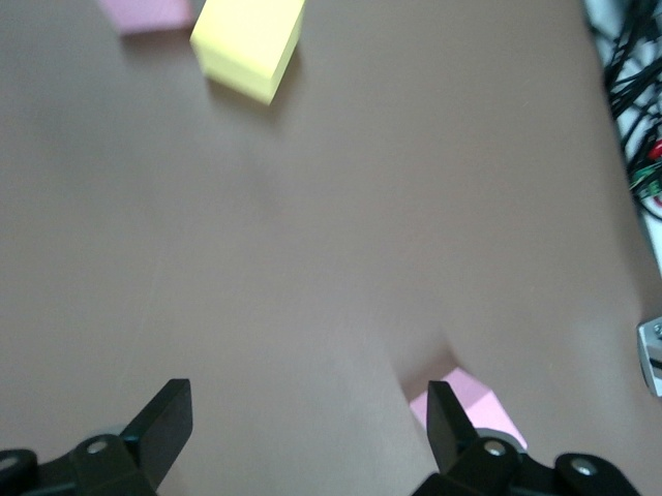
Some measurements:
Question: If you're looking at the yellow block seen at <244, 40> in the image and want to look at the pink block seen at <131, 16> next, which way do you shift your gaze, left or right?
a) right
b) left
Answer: b)

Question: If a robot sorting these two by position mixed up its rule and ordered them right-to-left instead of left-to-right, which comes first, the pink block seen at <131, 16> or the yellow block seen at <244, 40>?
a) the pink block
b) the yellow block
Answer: b)

